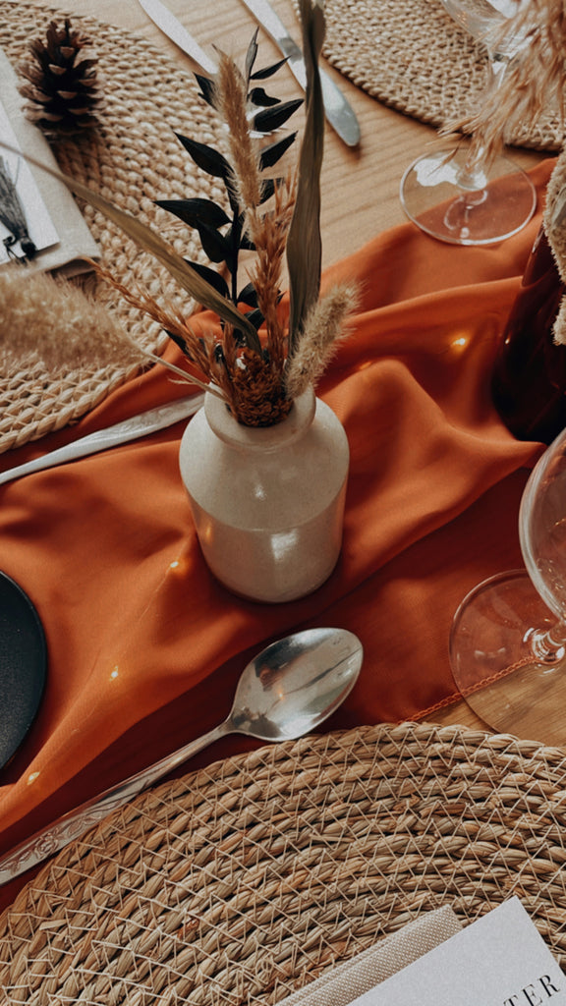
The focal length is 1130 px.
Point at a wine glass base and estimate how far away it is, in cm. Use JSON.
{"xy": [467, 203], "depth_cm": 60.6}
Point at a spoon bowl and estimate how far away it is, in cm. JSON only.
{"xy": [295, 684], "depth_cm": 48.3}
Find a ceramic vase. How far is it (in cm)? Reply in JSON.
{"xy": [268, 496], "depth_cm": 43.9}
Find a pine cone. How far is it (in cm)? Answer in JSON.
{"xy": [59, 83], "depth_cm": 58.6}
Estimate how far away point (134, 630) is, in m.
0.502
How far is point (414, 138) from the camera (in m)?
0.622
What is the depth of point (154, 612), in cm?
50.5
